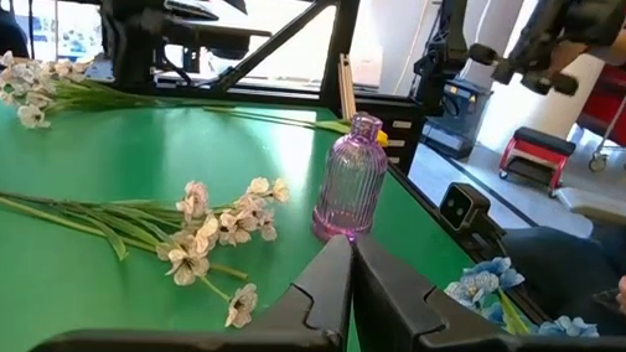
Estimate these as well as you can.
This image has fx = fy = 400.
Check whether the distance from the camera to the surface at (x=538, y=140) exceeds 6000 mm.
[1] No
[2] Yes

[1] No

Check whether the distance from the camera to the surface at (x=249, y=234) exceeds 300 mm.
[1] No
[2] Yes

[2] Yes

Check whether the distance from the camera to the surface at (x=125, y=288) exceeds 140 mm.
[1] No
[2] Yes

[2] Yes

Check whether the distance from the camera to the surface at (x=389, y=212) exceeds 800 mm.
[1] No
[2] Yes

[1] No

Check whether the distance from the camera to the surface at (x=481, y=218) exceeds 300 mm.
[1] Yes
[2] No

[1] Yes

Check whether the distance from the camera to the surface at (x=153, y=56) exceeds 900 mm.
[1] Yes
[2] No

[2] No

